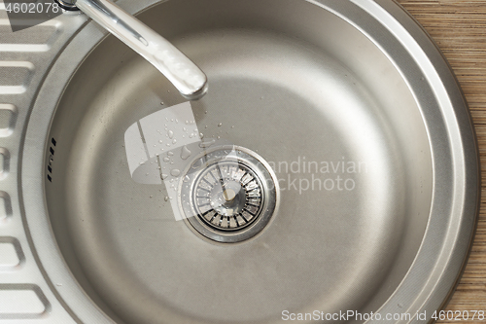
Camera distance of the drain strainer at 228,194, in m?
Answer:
around 0.535 metres
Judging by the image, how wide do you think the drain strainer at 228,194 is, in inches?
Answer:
around 4.4 inches
